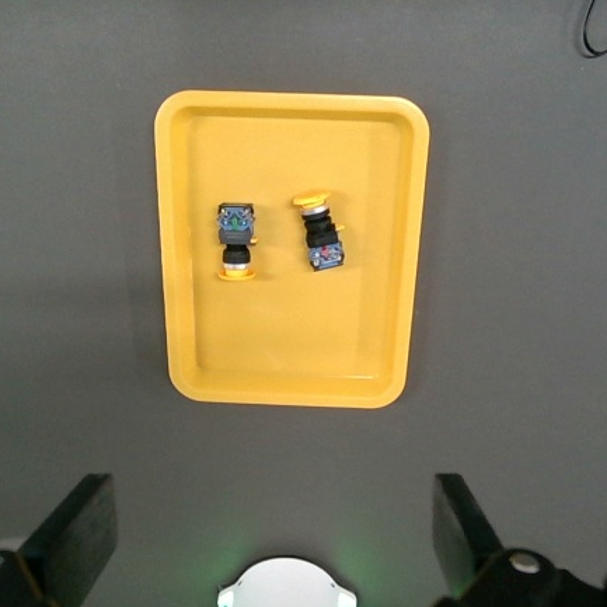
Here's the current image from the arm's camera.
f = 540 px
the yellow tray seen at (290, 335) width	26 cm
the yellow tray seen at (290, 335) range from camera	62 cm
